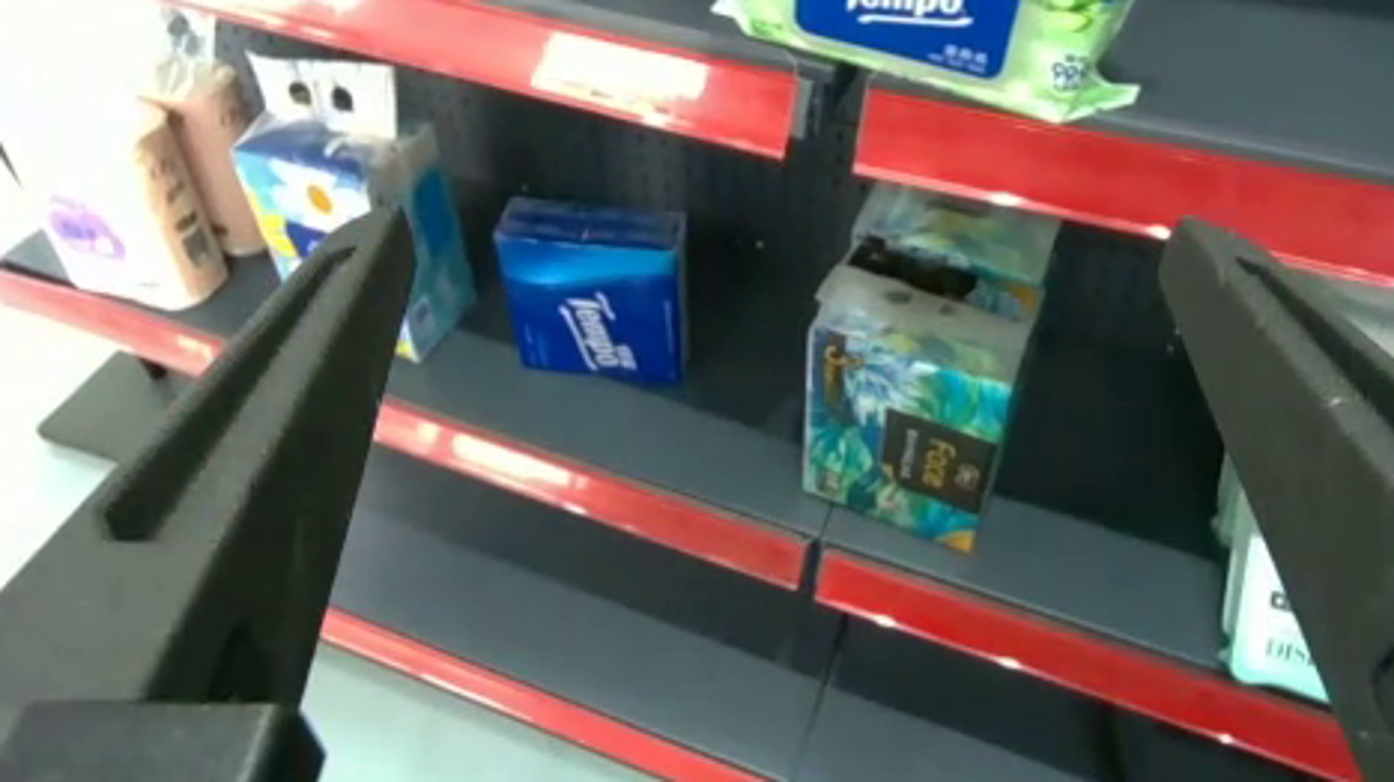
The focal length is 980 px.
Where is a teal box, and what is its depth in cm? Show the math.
Pixel: (917, 353)
Endpoints: (811, 379), (1005, 438)
Size in the image = sqrt((1005 - 811)^2 + (438 - 379)^2) = 203 px
Actual size ≈ 13.3 cm
Distance from the camera = focal length * actual size / size in the image = 980 * 13.3 / 203 = 64.2 cm
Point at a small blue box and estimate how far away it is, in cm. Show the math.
Pixel: (592, 258)
Endpoints: (506, 282), (682, 299)
Size in the image = sqrt((682 - 506)^2 + (299 - 282)^2) = 177 px
Actual size ≈ 14.8 cm
Distance from the camera = focal length * actual size / size in the image = 980 * 14.8 / 177 = 81.9 cm
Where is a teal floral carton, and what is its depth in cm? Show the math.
Pixel: (992, 243)
Endpoints: (854, 223), (1045, 271)
Size in the image = sqrt((1045 - 854)^2 + (271 - 223)^2) = 197 px
Actual size ≈ 13.4 cm
Distance from the camera = focal length * actual size / size in the image = 980 * 13.4 / 197 = 66.7 cm
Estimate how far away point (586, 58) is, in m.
0.492
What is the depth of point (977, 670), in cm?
107.5
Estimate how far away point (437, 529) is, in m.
1.310
